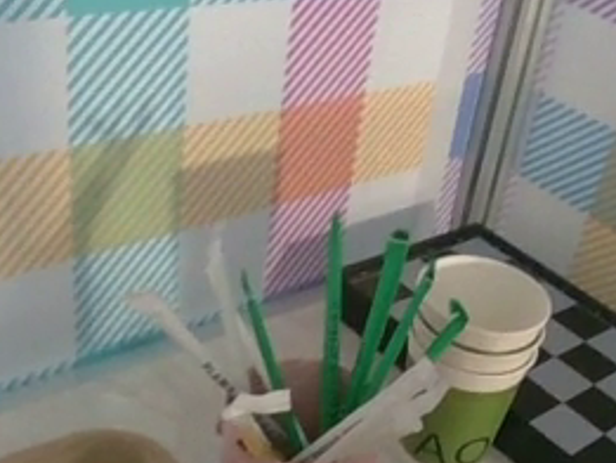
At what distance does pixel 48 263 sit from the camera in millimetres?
675

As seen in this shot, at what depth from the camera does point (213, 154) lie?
72.4cm

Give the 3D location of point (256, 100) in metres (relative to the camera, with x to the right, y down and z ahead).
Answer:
(-0.037, -0.099, 0.726)

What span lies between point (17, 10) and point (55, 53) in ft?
0.120

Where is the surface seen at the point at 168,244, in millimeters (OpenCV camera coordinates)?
(-105, 11, 734)

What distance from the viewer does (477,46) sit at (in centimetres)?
86.2

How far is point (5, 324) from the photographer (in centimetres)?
67.5

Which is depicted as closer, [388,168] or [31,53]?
[31,53]

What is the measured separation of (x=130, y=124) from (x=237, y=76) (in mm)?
89

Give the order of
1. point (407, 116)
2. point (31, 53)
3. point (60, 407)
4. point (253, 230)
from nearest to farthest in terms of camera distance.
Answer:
point (31, 53) < point (60, 407) < point (253, 230) < point (407, 116)

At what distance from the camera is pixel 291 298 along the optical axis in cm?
83.6

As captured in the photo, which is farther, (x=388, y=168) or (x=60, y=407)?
(x=388, y=168)

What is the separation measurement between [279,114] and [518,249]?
0.267 meters

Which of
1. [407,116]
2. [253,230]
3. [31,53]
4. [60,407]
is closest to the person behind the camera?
[31,53]

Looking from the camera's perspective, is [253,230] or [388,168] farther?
[388,168]

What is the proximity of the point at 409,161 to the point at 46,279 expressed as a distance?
1.170 ft

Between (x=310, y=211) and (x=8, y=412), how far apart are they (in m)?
0.302

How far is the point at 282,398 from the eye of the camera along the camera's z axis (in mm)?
422

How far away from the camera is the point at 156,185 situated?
0.702m

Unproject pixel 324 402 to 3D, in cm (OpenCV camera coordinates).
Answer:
(1.1, 10.2, 55.1)

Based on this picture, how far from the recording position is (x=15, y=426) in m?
0.645

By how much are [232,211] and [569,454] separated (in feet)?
1.077

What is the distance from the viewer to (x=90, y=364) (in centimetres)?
73.6
